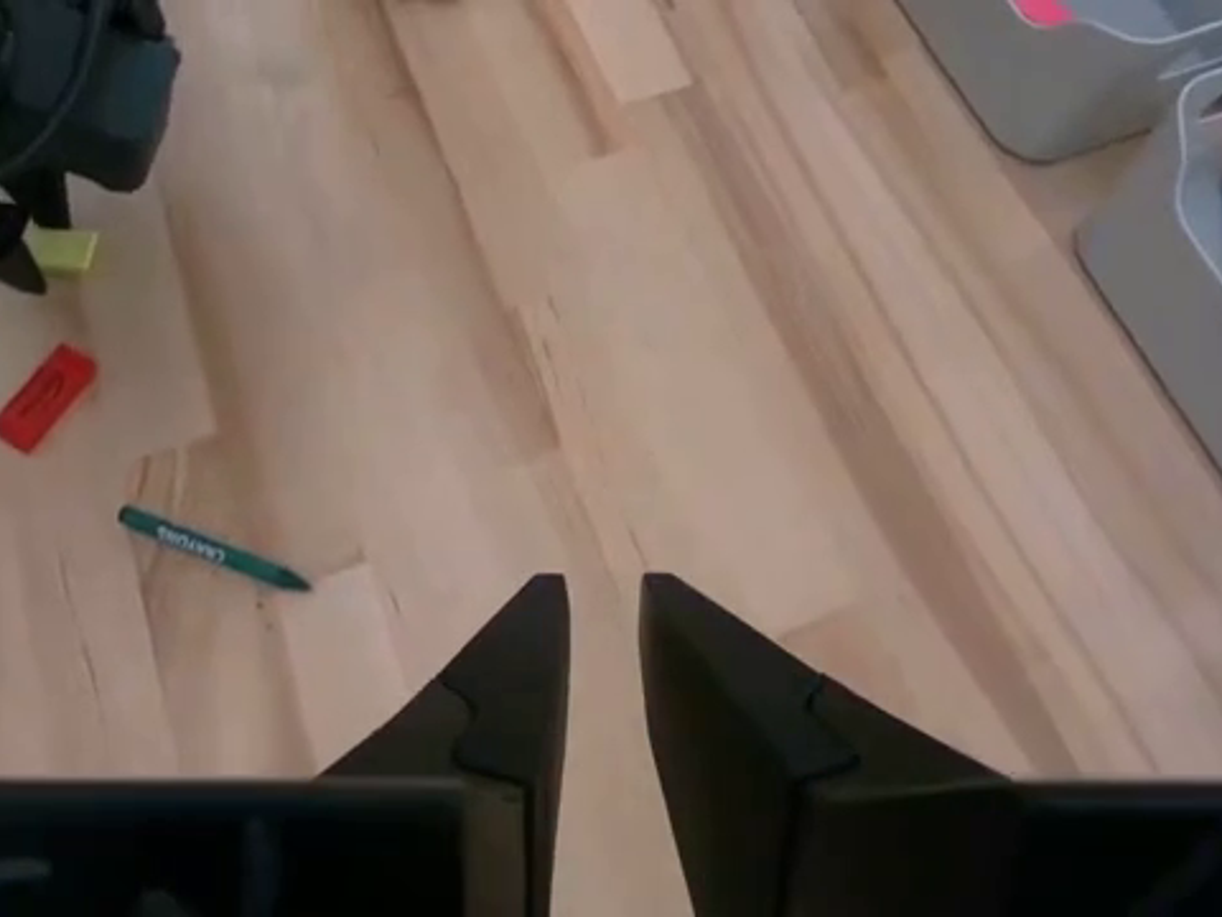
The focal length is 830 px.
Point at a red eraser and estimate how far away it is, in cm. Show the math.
Location: (64, 373)
Edge pixels: (7, 441), (82, 354)
Apparent size = √((82 − 7)² + (441 − 354)²) = 115 px
Actual size ≈ 4.9 cm
Depth = focal length × actual size ÷ apparent size = 830 × 4.9 ÷ 115 = 35.4 cm
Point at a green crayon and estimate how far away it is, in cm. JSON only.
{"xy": [161, 531], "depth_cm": 34.4}
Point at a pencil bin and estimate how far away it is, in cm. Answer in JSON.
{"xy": [1157, 240], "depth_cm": 33.7}
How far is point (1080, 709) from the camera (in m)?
0.319
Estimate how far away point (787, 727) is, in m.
0.066
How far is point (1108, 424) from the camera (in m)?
0.359
